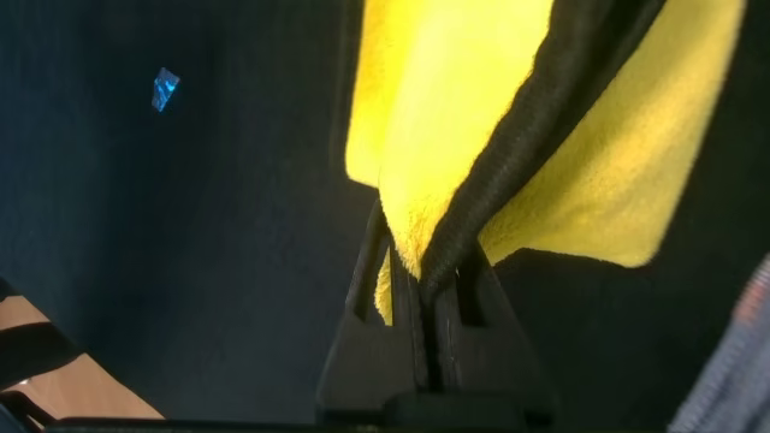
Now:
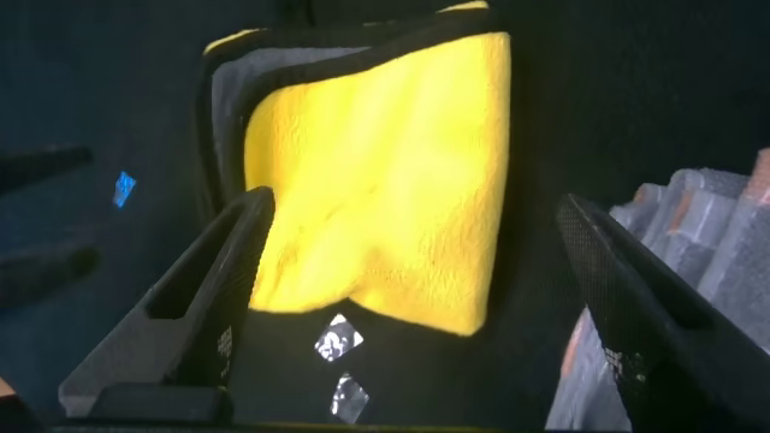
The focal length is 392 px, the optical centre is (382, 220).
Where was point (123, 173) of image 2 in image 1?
[162, 70]
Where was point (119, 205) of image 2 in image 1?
[159, 108]
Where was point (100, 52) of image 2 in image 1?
out of view
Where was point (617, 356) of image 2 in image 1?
on the gripper
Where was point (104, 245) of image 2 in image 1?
[142, 157]
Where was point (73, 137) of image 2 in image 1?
[100, 25]
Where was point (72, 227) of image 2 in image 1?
[103, 136]
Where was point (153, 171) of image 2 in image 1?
[201, 66]
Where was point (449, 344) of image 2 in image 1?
[578, 276]
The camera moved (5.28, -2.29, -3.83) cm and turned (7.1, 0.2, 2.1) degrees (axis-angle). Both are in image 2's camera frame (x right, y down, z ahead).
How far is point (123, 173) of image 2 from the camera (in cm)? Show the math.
In image 1: (162, 70)
Lens distortion: small
Without the rotation = (162, 70) rotated by (-7.1, -0.2, -2.1) degrees = (164, 131)
Shift in y = 131 − 173 = -42 px
Pixels from centre = 131 − 220 = -89 px
Depth = (focal length × move down − pixels from centre × move ahead) / shift = (392 × (-2.29) − (-89) × (-3.83)) / (-42) = (-897.68 − 340.87) / (-42) = -1238.55 / (-42) = 29.5 cm
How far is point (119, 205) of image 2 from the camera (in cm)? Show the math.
In image 1: (159, 108)
Lens distortion: small
Without the rotation = (159, 108) rotated by (-7.1, -0.2, -2.1) degrees = (160, 167)
Shift in x = 160 − 119 = 41 px
Pixels from centre = 160 − 382 = -222 px
Depth = (focal length × move right − pixels from centre × move ahead) / shift = (392 × 5.28 − (-222) × (-3.83)) / 41 = (2069.76 − 850.26) / 41 = 1219.5 / 41 = 29.7 cm
